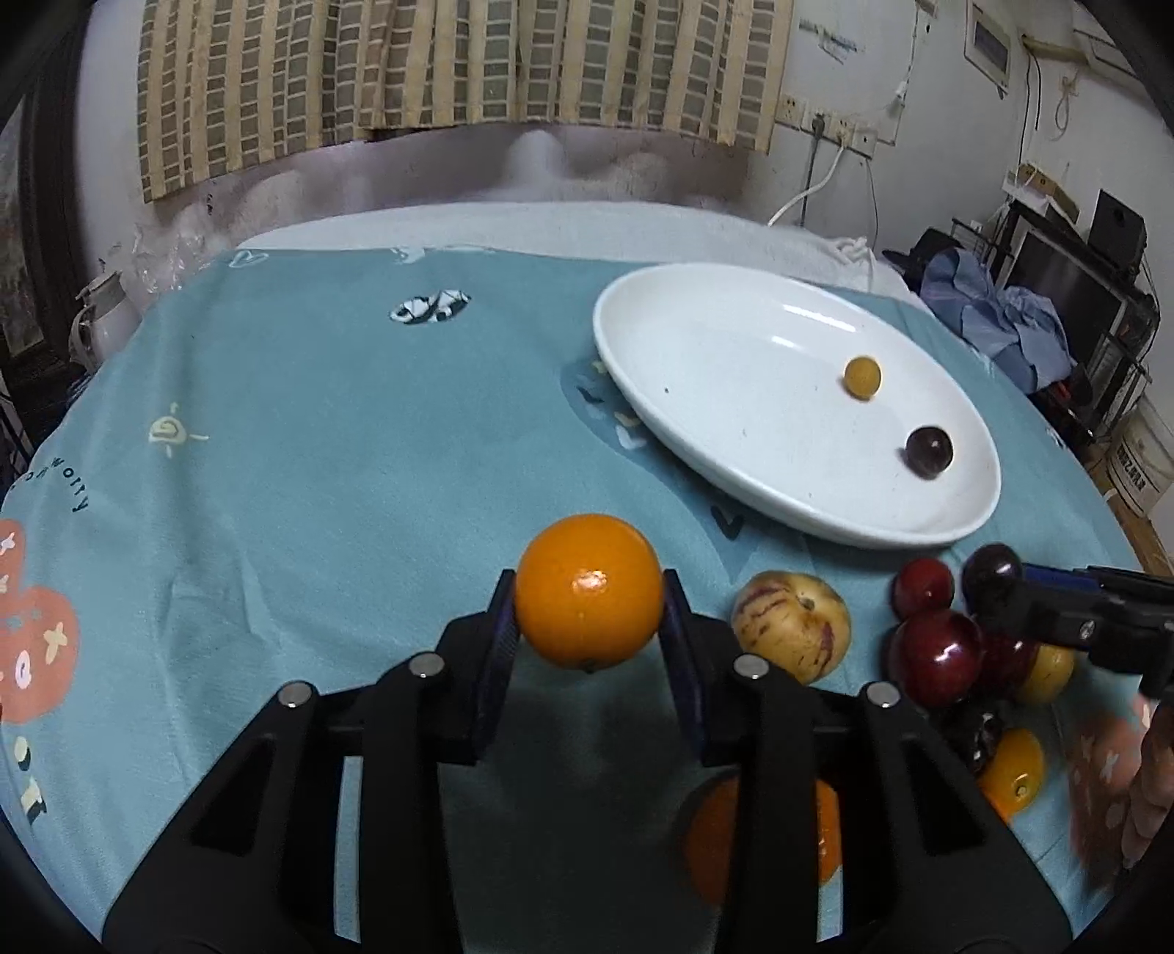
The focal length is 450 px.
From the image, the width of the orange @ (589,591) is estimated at 3.6 cm.
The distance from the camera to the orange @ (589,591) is 9.8 cm.
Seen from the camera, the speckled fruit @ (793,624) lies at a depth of 11.6 cm.
